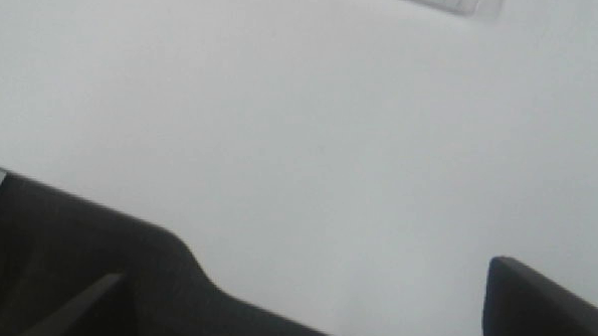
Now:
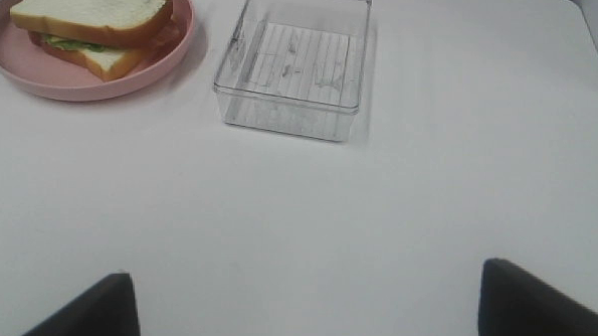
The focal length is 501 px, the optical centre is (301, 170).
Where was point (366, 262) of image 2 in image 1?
[465, 165]
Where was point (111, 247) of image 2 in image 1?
[193, 105]
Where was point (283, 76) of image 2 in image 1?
out of view
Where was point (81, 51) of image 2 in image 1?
out of view
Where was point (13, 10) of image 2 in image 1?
out of view
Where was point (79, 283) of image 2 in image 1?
[160, 138]
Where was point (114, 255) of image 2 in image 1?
[195, 114]
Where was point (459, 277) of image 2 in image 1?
[573, 200]
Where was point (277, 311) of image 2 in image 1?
[357, 203]
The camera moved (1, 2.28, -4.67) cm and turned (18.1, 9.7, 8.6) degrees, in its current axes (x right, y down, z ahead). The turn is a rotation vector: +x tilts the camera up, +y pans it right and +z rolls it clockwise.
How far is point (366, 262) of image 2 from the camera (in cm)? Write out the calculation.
In image 1: (465, 165)
Lens distortion: small
With the camera's turn undone = (465, 165) rotated by (-18.1, -9.7, -8.6) degrees = (389, 306)
Shift in y = 306 - 262 = 44 px
Pixels from centre = 306 - 170 = 136 px
Depth = (focal length * move down - pixels from centre * move ahead) / shift = (501 * 2.28 - 136 * (-4.67)) / 44 = (1142.28 - (-635.12)) / 44 = 1777.4 / 44 = 40.4 cm
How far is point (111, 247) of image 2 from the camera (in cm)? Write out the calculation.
In image 1: (193, 105)
Lens distortion: small
With the camera's turn undone = (193, 105) rotated by (-18.1, -9.7, -8.6) degrees = (100, 290)
Shift in y = 290 - 247 = 43 px
Pixels from centre = 290 - 170 = 120 px
Depth = (focal length * move down - pixels from centre * move ahead) / shift = (501 * 2.28 - 120 * (-4.67)) / 43 = (1142.28 - (-560.4)) / 43 = 1702.68 / 43 = 39.6 cm
